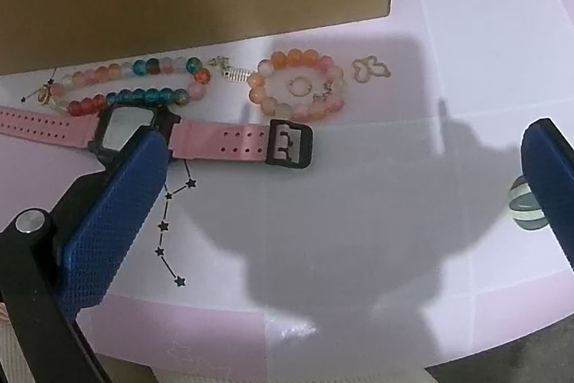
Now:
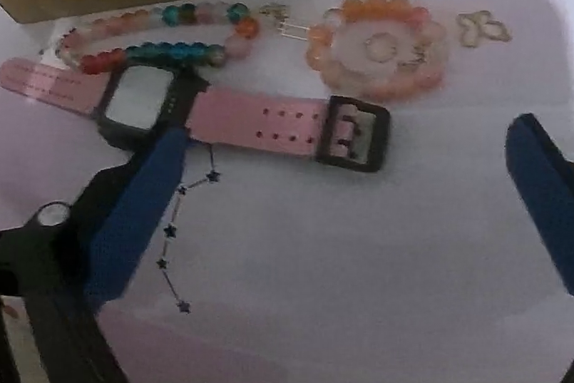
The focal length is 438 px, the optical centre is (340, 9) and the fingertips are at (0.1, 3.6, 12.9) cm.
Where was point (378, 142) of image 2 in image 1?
[305, 148]
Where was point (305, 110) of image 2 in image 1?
[254, 131]
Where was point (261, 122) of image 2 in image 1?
[223, 141]
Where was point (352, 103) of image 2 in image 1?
[286, 123]
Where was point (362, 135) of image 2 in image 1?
[294, 144]
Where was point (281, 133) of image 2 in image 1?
[238, 148]
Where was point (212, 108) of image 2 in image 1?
[186, 135]
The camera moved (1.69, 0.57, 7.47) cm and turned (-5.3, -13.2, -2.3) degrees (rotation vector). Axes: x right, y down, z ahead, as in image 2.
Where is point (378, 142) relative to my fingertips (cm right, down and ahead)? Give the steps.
In image 1: (305, 148)
Lens distortion: small
With the camera's turn undone = (305, 148) rotated by (5.3, 13.2, 2.3) degrees = (401, 106)
Parallax in y = 106 − 142 = -36 px
Pixels from centre = 106 − 9 = 97 px
Depth = (focal length × move down − pixels from centre × move ahead) ÷ parallax = (438 × 0.57 − 97 × 7.47) ÷ (-36) = (249.66 − 724.59) ÷ (-36) = -474.93 ÷ (-36) = 13.2 cm
Right of the camera ≈ 1.2 cm
Down from the camera ≈ 4.2 cm
Offset = (right, down, depth) − fingertips = (1.2, 4.2, 13.2) − (0.1, 3.6, 12.9) = (1.1, 0.6, 0.3) cm
Would closing now pinch that exact spot? yes
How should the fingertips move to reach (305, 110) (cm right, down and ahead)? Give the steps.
In image 1: (254, 131)
Lens distortion: too large to triangulate
Depth by eye ≈ 15.3 cm
Right of the camera = (x − centre x) × depth ÷ focal length = (305 − 340) × 15.3 ÷ 438 = -1.2 cm
Down from the camera = (y − centre y) × depth ÷ focal length = (110 − 9) × 15.3 ÷ 438 = 3.5 cm
Offset = (right, down, depth) − fingertips = (-1.2, 3.5, 15.3) − (0.1, 3.6, 12.9) = (-1.3, -0.1, 2.4) cm
Would closing now pinch that exact spot? no
